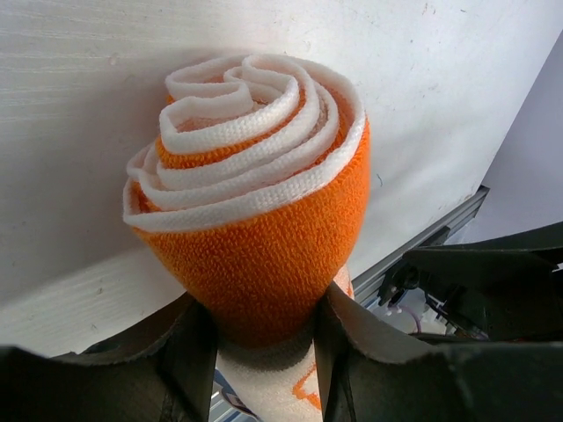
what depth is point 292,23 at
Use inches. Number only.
6.1
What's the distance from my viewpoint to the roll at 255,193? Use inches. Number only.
3.1
